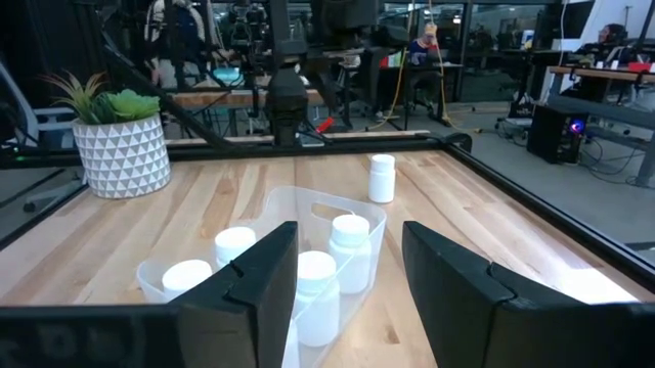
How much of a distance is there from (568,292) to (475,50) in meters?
4.50

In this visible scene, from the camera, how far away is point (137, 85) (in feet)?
2.23

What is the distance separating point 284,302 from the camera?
83 millimetres

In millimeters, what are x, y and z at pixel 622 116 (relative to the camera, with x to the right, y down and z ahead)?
(2320, -538, 2570)

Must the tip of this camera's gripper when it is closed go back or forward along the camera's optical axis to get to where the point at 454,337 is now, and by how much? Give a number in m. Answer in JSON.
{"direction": "back", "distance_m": 0.035}

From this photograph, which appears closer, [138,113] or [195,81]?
[138,113]

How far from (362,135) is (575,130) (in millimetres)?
2889

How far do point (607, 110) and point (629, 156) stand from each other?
2.236 ft

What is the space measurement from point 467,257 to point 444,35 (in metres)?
4.55

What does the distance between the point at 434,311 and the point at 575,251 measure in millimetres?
427

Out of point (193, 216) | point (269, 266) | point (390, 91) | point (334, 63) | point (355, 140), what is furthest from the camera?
point (390, 91)

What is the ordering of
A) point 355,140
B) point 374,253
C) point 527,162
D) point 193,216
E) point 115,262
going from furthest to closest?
point 527,162, point 355,140, point 193,216, point 115,262, point 374,253

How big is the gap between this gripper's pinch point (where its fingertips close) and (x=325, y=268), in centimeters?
15.9

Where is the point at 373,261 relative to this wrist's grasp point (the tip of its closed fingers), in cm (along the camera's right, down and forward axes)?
(3.5, 5.5, 21.1)

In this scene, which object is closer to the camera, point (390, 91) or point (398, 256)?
point (398, 256)

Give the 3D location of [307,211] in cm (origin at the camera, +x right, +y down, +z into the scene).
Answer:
(-2.1, 3.0, 38.4)

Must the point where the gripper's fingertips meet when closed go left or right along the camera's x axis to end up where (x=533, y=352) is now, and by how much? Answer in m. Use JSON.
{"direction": "right", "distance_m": 0.021}

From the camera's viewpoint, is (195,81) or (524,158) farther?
(524,158)

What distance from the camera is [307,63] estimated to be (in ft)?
1.42

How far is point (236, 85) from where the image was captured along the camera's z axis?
1.77 m

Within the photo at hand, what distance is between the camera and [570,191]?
2.41 metres

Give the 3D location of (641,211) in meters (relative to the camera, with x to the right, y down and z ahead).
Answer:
(2.033, 0.170, 2.122)

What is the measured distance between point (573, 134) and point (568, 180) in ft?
1.76

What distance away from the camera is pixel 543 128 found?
3.06 metres

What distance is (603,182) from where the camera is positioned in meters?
2.56

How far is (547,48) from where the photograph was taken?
351.8cm

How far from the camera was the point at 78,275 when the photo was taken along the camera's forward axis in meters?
0.37
